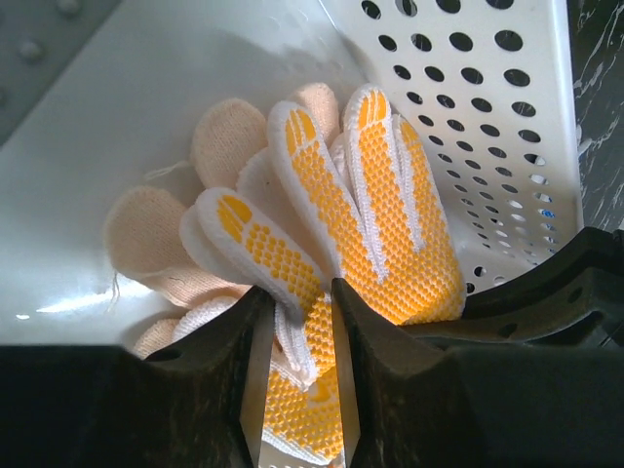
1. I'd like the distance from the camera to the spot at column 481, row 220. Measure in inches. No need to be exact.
It's 9 inches away.
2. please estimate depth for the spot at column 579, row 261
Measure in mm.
Roughly 160 millimeters from the viewpoint.
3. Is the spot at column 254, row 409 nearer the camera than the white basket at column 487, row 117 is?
Yes.
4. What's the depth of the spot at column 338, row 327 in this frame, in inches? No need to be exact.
That's 4 inches.
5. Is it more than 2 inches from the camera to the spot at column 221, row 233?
Yes.
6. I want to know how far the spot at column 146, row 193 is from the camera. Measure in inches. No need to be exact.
5 inches or so.
